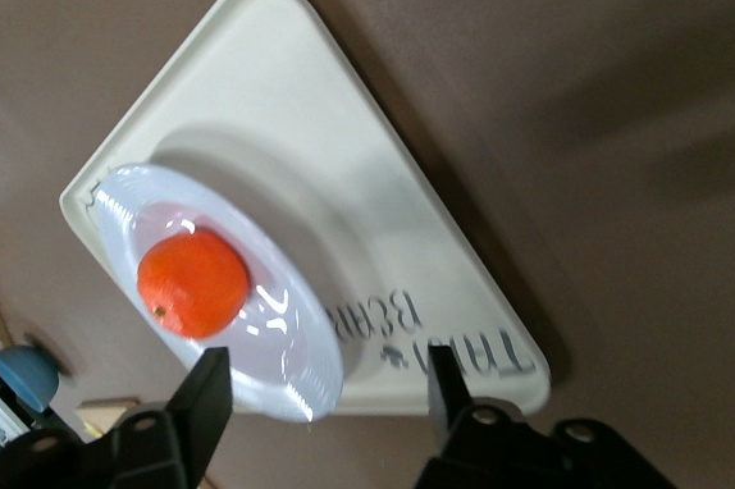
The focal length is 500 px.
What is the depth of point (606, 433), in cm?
10.3
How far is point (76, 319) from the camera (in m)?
0.674
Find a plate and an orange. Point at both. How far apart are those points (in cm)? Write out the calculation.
Plate: at (274, 341), depth ≈ 37.6 cm
Orange: at (192, 277), depth ≈ 31.7 cm
Offset across the image ≈ 7.3 cm
Depth offset = 37.6 - 31.7 = 5.9 cm
Total distance = √(offset across the image² + depth offset²) = √(7.3² + 5.9²) = 9.4 cm
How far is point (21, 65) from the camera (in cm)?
39.1
